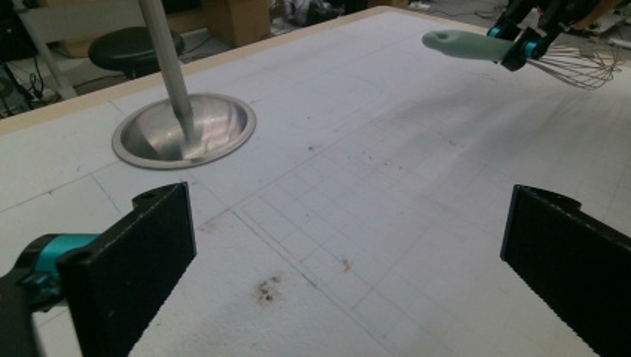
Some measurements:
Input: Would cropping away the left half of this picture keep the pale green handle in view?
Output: yes
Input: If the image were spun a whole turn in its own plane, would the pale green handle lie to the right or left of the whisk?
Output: left
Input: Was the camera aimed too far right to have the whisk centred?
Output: no
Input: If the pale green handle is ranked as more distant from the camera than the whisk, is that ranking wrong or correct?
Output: wrong
